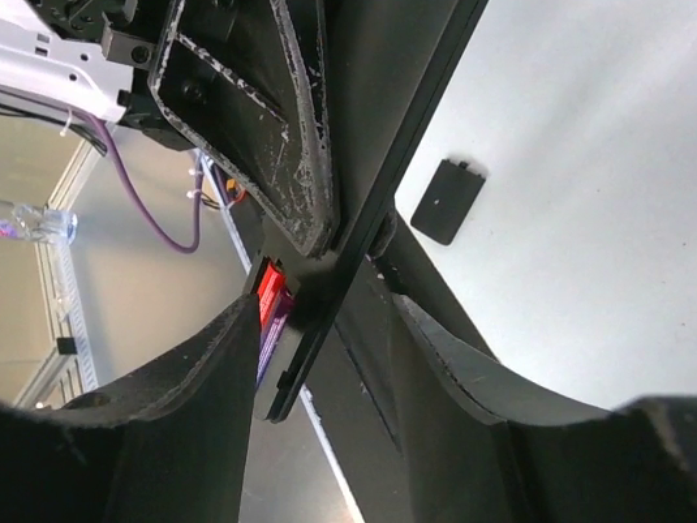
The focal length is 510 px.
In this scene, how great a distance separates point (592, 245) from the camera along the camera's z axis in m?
0.31

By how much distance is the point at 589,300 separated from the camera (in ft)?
1.02

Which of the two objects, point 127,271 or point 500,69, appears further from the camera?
point 127,271

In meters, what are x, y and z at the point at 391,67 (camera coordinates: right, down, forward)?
(0.010, -0.044, 0.115)

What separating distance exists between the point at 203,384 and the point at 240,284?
1.472ft

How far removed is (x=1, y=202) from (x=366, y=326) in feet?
2.08

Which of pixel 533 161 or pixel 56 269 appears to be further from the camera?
pixel 56 269

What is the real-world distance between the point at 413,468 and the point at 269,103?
0.315 feet

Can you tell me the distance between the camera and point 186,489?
7.4cm

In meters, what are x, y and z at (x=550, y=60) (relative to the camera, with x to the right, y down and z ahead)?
(0.135, -0.135, 0.341)

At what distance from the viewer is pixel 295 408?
0.46m

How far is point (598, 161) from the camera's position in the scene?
1.035 ft

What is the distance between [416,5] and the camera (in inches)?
4.32

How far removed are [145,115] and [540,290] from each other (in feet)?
1.08

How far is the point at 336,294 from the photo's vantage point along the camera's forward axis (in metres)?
0.14

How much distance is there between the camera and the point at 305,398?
17.61 inches

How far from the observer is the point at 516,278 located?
34.2 cm

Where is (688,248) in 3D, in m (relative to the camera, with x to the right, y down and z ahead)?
(0.185, -0.007, 0.282)

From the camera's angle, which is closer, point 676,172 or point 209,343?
point 209,343

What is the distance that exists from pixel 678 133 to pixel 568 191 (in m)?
0.07

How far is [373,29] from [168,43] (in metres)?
0.07

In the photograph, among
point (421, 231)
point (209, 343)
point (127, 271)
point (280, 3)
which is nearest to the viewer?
point (209, 343)

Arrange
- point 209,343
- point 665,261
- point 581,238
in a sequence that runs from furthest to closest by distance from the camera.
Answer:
point 581,238 → point 665,261 → point 209,343
